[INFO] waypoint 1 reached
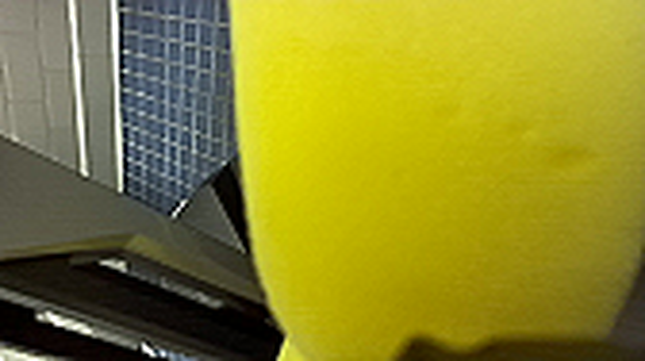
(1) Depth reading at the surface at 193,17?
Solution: About 30.9 inches.
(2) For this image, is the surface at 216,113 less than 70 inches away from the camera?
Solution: Yes
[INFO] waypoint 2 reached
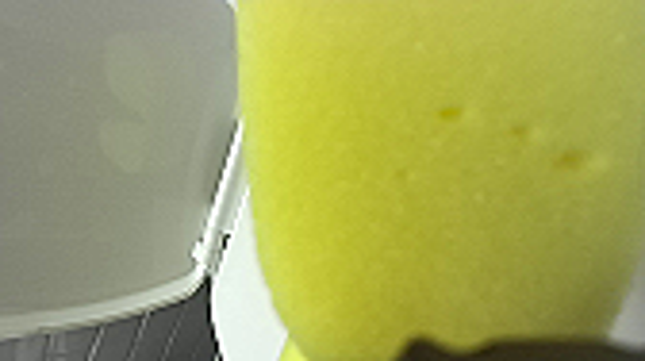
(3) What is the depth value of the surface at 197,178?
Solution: Approximately 13.9 inches.
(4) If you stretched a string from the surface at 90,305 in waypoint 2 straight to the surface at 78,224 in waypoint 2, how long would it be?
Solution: Roughly 3.1 inches.
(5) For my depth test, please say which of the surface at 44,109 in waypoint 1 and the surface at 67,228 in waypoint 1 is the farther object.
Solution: The surface at 44,109 in waypoint 1 is further away.
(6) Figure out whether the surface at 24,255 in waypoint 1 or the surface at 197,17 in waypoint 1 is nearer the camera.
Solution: The surface at 24,255 in waypoint 1 is in front.
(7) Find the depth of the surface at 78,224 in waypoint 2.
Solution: 12.0 inches.
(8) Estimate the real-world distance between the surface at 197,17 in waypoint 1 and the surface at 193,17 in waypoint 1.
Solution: Roughly 0.5 inches.
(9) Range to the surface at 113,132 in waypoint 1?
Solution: The depth is 40.7 inches.
